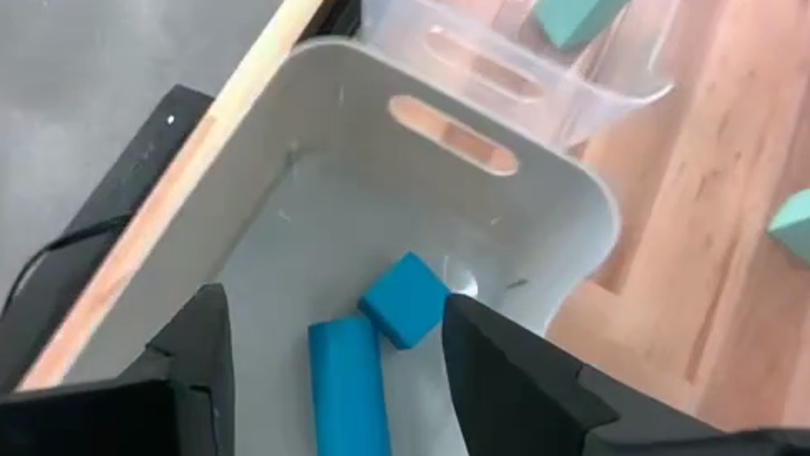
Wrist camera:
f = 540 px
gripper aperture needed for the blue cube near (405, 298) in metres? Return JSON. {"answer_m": 0.033}
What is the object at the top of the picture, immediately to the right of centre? It is a translucent plastic container.
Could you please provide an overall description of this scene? The photo looks down past two dark gripper fingers into a grey plastic bin holding blue objects. A translucent container and some pale green objects are also in view. The bin rests on a wooden surface, with a grey area visible at the upper left.
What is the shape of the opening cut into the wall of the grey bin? An elongated oval slot
